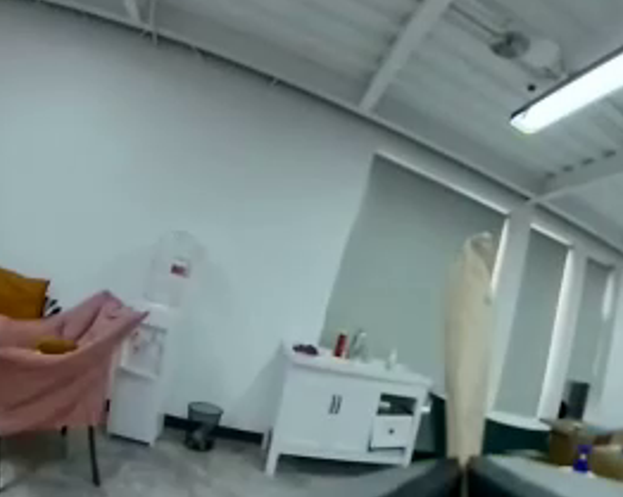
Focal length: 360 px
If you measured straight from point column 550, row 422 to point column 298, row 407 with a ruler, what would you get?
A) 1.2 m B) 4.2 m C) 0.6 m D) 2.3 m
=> D
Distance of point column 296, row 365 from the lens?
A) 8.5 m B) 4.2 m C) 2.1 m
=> C
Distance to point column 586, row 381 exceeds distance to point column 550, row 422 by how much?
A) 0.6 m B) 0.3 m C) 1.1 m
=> A
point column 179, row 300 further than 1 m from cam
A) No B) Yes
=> B
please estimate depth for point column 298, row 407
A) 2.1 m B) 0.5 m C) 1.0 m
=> A
